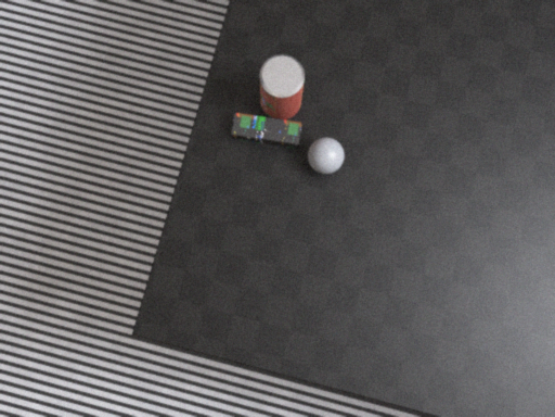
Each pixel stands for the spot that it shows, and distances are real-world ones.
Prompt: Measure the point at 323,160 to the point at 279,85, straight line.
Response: 13.6 centimetres

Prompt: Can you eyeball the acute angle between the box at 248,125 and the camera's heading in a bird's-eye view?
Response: 85°

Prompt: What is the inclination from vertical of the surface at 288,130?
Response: 90°

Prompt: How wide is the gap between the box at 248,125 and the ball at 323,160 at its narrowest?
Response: 1.8 centimetres

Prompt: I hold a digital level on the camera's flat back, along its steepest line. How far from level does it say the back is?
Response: 10°

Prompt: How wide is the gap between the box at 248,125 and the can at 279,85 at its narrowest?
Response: 0.6 centimetres

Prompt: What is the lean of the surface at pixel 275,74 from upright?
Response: 90°

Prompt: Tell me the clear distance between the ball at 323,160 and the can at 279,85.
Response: 5.9 centimetres

